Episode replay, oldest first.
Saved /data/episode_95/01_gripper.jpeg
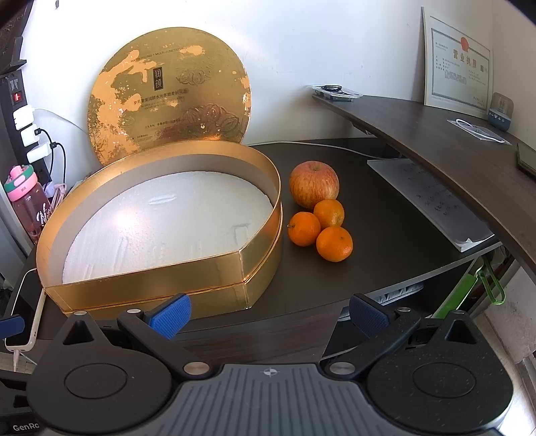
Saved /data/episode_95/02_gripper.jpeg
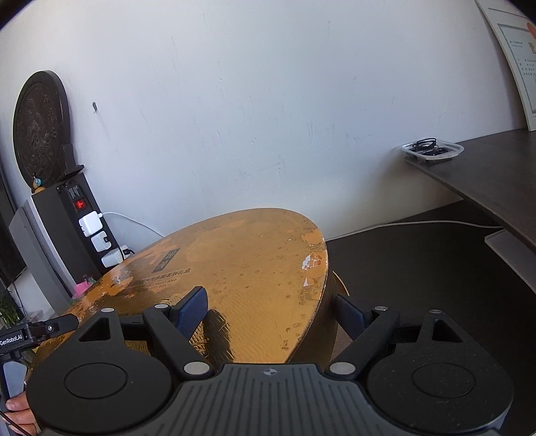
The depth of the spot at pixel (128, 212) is fifty-six centimetres.
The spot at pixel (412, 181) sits forty-three centimetres from the camera.
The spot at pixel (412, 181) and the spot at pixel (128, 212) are sixty-five centimetres apart.
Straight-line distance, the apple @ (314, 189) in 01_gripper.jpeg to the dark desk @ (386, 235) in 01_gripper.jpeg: twelve centimetres.
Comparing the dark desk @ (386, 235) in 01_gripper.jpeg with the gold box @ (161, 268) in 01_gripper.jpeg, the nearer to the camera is the gold box.
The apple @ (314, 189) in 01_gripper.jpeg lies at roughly thirty-four centimetres from the camera.
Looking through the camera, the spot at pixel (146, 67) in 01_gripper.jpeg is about thirty-six centimetres away.
